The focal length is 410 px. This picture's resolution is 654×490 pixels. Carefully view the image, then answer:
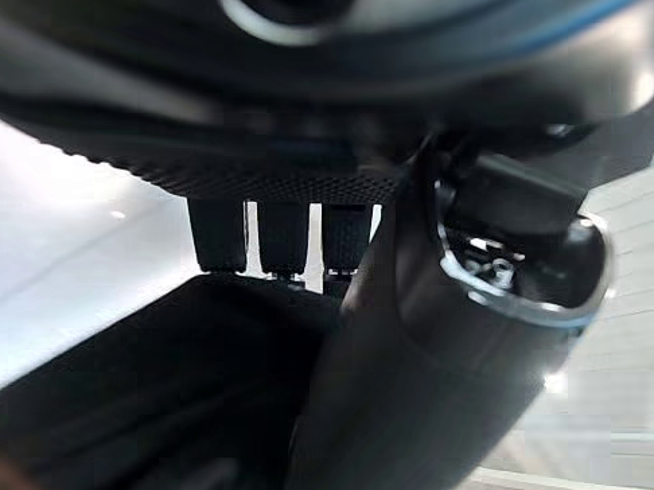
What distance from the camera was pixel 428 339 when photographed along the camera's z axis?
0.065m

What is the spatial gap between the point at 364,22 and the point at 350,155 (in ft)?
0.071

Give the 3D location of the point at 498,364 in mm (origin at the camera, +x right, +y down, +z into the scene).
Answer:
(27, 19, 63)

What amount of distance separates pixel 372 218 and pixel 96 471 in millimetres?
91

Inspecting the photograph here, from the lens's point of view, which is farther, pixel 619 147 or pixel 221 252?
pixel 221 252

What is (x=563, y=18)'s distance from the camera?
49 mm

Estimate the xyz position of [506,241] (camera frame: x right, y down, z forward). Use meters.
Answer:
(0.030, 0.000, 0.068)

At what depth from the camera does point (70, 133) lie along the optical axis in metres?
0.070

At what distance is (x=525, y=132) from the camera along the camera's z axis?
6.3cm

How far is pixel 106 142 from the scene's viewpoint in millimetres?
71

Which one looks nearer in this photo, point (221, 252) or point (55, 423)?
point (55, 423)

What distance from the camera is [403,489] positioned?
78 millimetres

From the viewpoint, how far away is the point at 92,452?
0.279 feet

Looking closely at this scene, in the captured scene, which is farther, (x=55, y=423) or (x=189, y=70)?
(x=55, y=423)

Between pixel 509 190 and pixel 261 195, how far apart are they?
5.2 cm

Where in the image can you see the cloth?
(148, 397)

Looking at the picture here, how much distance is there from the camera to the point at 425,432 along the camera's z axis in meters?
0.073

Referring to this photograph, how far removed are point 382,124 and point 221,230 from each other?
7.1 cm
